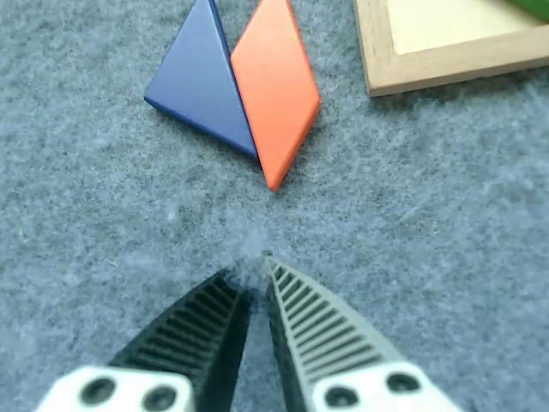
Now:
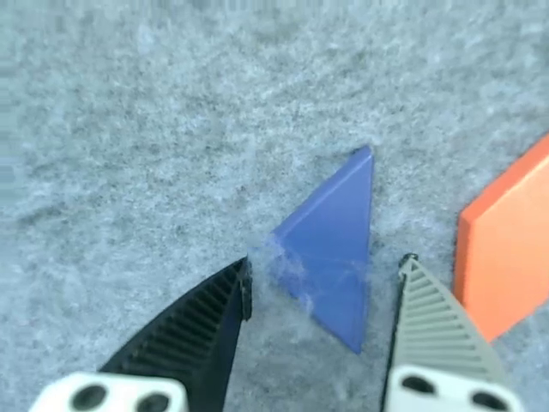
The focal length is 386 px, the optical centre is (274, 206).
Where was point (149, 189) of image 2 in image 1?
[43, 55]
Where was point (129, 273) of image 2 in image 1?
[17, 128]
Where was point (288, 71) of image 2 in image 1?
out of view
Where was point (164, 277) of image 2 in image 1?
[43, 129]
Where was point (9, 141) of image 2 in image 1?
out of view
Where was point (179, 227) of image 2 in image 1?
[60, 83]
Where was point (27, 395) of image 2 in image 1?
out of view
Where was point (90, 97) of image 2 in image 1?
out of view
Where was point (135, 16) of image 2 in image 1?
out of view
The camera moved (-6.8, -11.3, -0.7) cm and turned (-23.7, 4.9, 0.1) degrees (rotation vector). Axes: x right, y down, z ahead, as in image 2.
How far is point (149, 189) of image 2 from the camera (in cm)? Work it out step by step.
In image 1: (43, 55)
Lens distortion: small
With the camera's turn undone = (43, 55) rotated by (23.7, -4.9, -0.1) degrees = (-94, -203)
Parallax in y = -203 − 189 = -392 px
Pixels from centre = -203 − 206 = -409 px
Depth = (focal length × move down − pixels from centre × move ahead) / parallax = (386 × (-11.3) − (-409) × (-0.7)) / (-392) = (-4361.8 − 286.3) / (-392) = -4648.1 / (-392) = 11.9 cm
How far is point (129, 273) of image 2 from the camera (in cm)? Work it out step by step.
In image 1: (17, 128)
Lens distortion: small
With the camera's turn undone = (17, 128) rotated by (23.7, -4.9, -0.1) degrees = (-96, -79)
Parallax in y = -79 − 273 = -352 px
Pixels from centre = -79 − 206 = -285 px
Depth = (focal length × move down − pixels from centre × move ahead) / parallax = (386 × (-11.3) − (-285) × (-0.7)) / (-352) = (-4361.8 − 199.5) / (-352) = -4561.3 / (-352) = 13.0 cm
